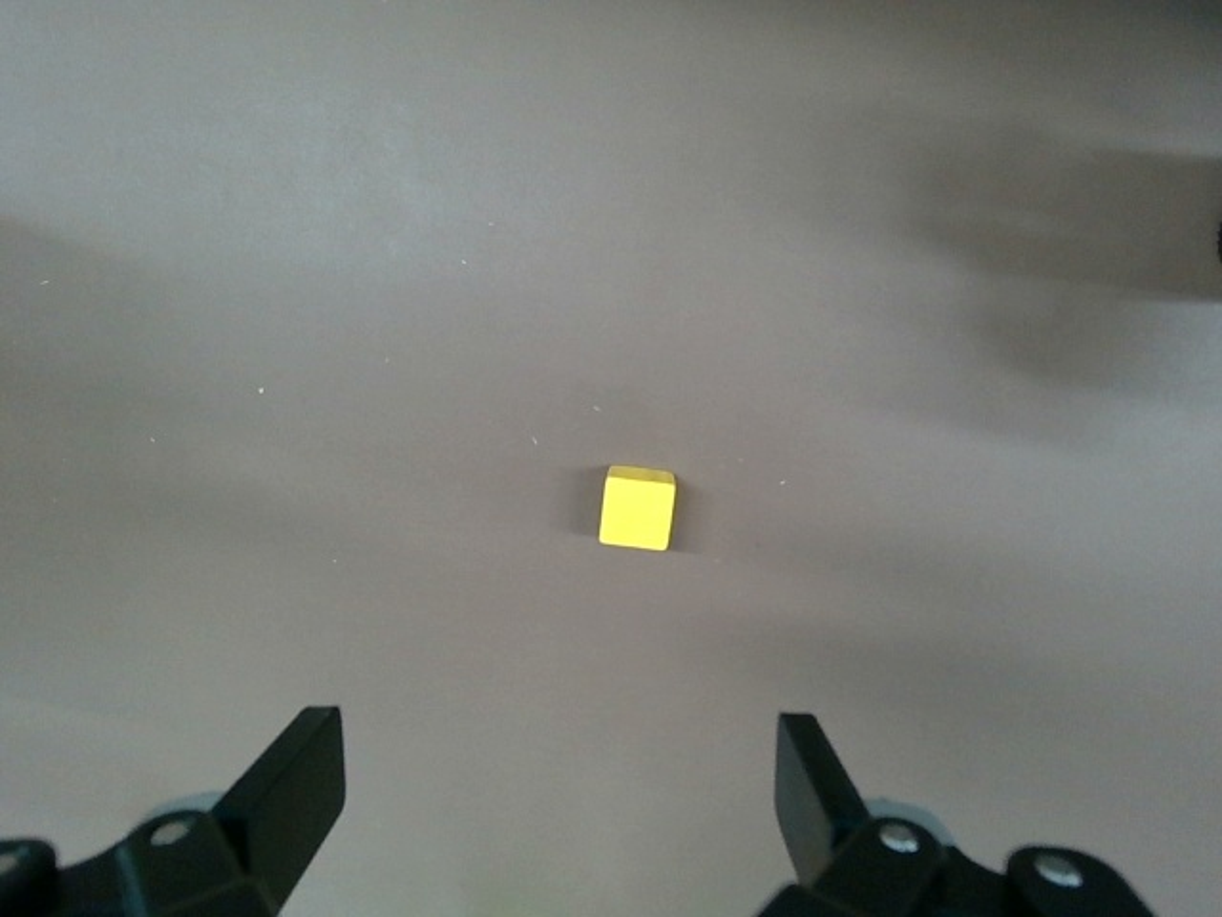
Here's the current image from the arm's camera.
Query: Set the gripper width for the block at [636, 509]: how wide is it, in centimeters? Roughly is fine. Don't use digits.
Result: Five centimetres
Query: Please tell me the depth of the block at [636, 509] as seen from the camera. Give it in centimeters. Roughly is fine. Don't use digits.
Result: Fifty-three centimetres
